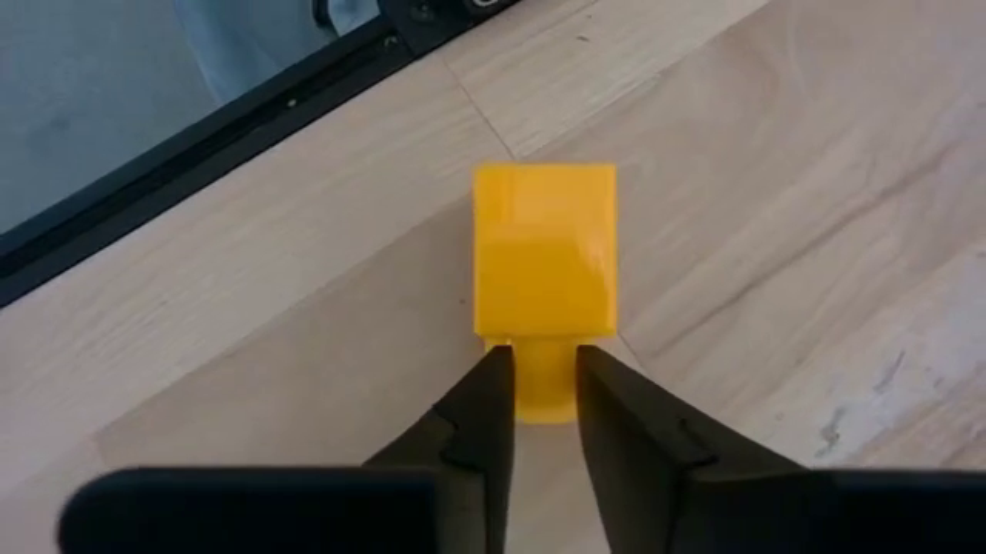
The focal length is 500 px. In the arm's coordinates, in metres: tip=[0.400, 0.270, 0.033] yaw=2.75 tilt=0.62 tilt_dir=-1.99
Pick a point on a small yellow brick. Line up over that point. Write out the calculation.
Small yellow brick: pixel (543, 253)
Spot straight below the gripper: (543, 365)
Error right in the picture ≈ -0.001 m
Error up in the picture ≈ 0.020 m
Picture right, in the arm's axes = (cos(yaw), sin(yaw)) = (cos(2.75), sin(2.75)) = (-0.924, 0.382)
Picture up, in the arm's axes = (-sin(yaw), cos(yaw)) = (-0.382, -0.924)
Move = error right × picture right + error up × picture up = -0.001 × (-0.924, 0.382) + 0.020 × (-0.382, -0.924) = (-0.007, -0.019) m
Goal = tip + move = (0.400, 0.270) + (-0.007, -0.019) = (0.393, 0.251) m
Distance to move = √((-0.007)² + (-0.019)²) = 0.02025 m
Already lined up (within 0.02 m)? 0.02025 ≥ 0.02, so no
